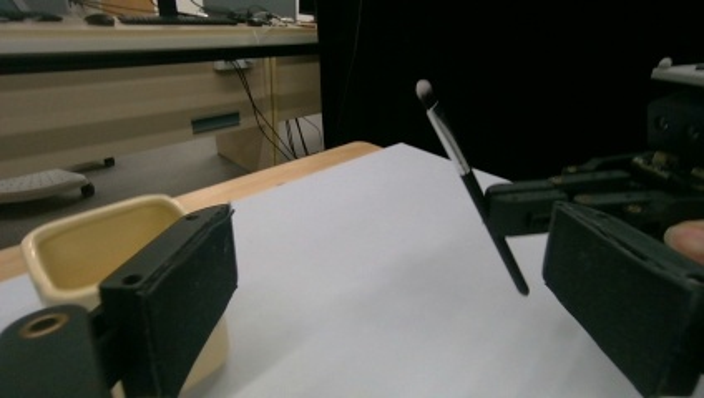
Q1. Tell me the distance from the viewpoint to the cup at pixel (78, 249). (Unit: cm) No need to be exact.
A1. 22 centimetres

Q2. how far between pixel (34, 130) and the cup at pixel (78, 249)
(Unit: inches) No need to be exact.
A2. 49 inches

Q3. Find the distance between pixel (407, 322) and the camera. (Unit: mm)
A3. 303 millimetres

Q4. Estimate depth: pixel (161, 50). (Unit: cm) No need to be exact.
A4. 99 centimetres

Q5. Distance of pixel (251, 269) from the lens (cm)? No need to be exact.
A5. 36 centimetres

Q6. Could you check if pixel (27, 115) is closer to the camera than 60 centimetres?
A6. no

